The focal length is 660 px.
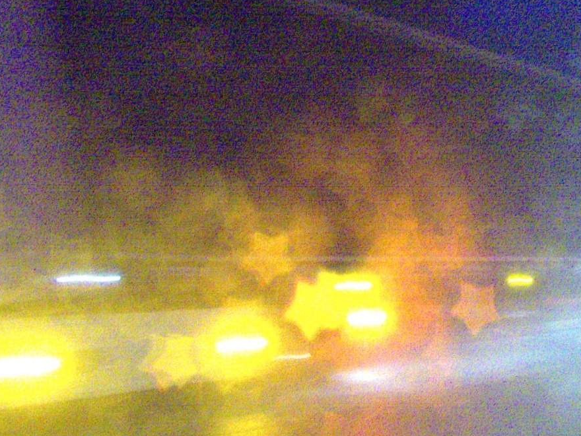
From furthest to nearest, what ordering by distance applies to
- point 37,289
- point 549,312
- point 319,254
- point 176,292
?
point 549,312, point 176,292, point 319,254, point 37,289

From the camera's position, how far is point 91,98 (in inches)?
229

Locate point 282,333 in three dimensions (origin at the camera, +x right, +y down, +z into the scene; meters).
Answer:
(-0.05, 1.13, 6.65)

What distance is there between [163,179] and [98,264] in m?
0.90

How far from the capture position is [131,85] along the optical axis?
5.90m

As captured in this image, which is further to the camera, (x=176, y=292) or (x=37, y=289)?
(x=176, y=292)

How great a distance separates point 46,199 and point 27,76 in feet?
3.08

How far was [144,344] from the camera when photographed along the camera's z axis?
6.01 metres

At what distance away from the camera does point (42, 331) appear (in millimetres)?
5498

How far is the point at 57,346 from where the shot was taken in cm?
554

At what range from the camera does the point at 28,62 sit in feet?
18.3

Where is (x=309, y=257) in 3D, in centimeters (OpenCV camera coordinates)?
(22, 40, 678)

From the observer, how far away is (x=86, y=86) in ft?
19.0

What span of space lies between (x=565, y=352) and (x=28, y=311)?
6.78 m

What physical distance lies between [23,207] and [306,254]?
260 cm

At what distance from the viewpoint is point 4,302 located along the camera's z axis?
17.6 feet

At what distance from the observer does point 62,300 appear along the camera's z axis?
18.6 feet

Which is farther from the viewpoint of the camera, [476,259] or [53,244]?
[476,259]

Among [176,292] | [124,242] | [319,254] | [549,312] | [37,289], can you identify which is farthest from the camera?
[549,312]

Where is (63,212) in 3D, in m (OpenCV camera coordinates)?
(-1.81, -0.04, 5.68)

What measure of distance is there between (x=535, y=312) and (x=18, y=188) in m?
6.65

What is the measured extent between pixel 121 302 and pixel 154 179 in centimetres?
109
